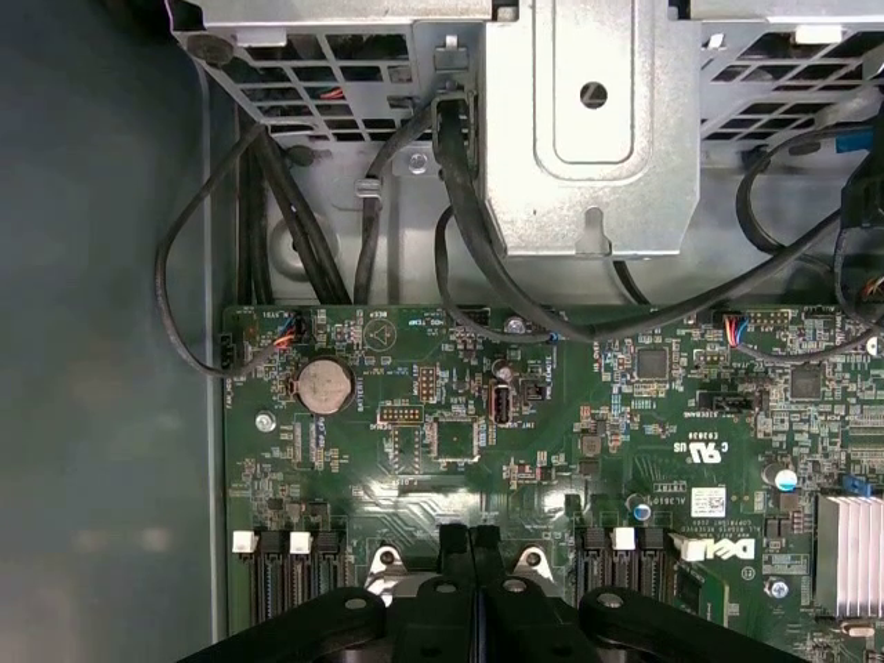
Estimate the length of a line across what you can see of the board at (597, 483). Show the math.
True span ≈ 23.4 cm
Endpoints: (227, 476), (841, 488)
Span in the image = √((841 - 227)² + (488 - 476)²) = 614 px
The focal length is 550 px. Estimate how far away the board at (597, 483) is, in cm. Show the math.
Distance = focal length × true span / span in the image = 550 × 23.4 / 614 = 21.0 cm
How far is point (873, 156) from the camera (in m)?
0.152
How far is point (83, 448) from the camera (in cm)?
13.1
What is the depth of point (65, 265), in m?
0.125
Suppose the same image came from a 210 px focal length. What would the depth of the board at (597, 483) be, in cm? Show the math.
Distance = focal length × true span / span in the image = 210 × 23.4 / 614 = 8.0 cm
